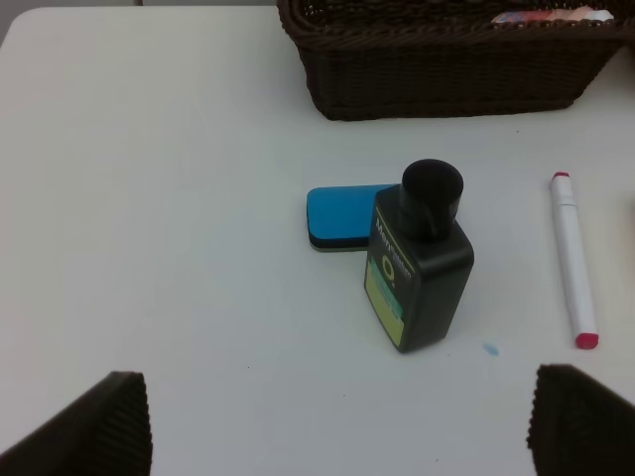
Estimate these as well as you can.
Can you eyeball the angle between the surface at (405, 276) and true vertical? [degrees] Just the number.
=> 0
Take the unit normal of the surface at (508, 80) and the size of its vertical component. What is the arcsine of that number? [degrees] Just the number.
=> 10
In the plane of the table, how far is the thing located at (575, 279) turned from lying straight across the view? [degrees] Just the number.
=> 84
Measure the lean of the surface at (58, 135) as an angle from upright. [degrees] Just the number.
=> 90
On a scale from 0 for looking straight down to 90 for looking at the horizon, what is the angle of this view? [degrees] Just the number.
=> 36
